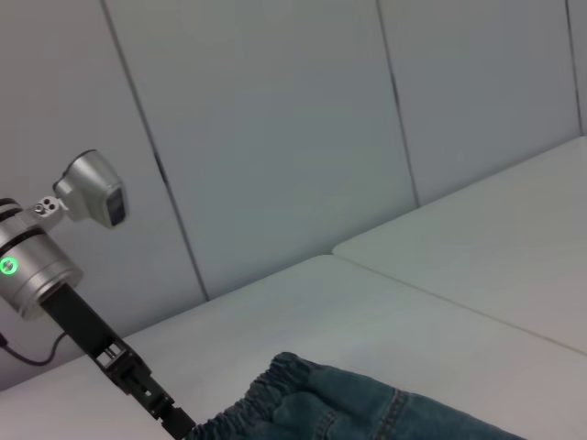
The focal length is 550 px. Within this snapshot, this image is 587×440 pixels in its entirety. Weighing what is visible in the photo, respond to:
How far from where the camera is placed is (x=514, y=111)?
3.088 ft

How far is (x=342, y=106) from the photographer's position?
0.800m

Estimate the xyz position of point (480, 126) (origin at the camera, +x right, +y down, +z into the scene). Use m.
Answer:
(0.297, -0.156, 0.918)

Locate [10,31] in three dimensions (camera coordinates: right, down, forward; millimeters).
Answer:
(-314, -207, 610)

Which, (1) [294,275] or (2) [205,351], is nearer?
(2) [205,351]

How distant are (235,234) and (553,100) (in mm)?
609

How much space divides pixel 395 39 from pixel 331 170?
0.693 ft

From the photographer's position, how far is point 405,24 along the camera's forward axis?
2.669ft

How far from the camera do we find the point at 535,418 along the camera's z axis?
0.404 meters

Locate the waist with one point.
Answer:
[276,403]

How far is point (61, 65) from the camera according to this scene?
635 millimetres

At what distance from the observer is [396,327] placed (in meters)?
0.575

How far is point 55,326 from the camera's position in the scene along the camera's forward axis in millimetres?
695

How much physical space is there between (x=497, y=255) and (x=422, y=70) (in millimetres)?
324

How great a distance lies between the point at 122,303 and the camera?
0.725 meters

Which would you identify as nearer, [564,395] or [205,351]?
[564,395]

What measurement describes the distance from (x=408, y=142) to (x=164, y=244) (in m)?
0.403
